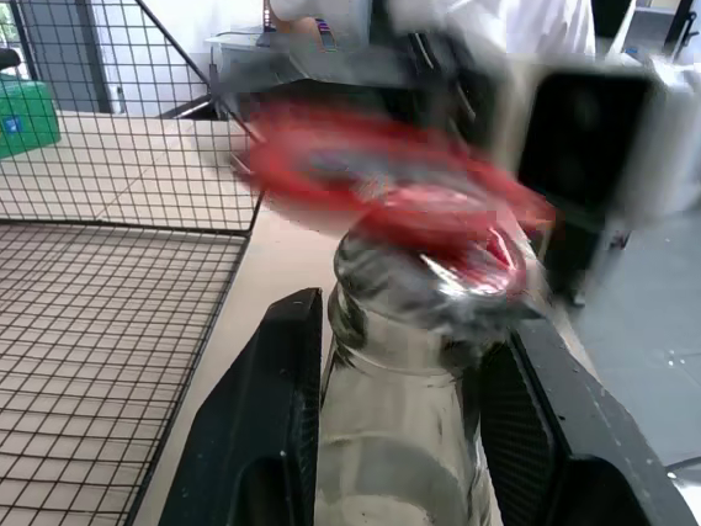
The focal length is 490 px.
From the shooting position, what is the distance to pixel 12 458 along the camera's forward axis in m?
0.232

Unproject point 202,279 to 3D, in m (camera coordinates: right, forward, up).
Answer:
(-0.110, 0.367, -0.012)

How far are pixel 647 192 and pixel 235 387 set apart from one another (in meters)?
0.111

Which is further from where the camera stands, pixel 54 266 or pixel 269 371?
pixel 54 266

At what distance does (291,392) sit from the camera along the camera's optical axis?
0.065 m

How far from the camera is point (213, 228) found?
1.386 feet

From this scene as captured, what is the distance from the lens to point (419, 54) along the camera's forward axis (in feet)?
0.428

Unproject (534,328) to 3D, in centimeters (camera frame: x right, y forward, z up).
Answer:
(2.9, 7.6, -1.0)

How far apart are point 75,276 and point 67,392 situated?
4.90 inches

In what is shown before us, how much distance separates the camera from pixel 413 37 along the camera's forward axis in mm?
133

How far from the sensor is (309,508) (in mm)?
69

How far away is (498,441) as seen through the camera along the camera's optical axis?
0.075m

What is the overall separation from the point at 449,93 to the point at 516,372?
89 millimetres

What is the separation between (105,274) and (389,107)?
1.031 feet

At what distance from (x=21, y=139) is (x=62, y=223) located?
0.206 meters

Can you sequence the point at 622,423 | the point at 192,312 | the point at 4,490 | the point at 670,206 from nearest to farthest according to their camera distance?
the point at 622,423, the point at 670,206, the point at 4,490, the point at 192,312

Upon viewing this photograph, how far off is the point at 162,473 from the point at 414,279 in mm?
212

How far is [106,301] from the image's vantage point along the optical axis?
341mm

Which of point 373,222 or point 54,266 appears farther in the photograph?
point 54,266

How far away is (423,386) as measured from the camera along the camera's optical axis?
7.7cm

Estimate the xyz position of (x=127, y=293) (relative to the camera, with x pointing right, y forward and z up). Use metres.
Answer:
(-0.159, 0.349, -0.022)

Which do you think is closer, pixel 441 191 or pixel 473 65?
pixel 441 191

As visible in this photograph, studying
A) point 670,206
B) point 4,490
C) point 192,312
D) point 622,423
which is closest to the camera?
point 622,423
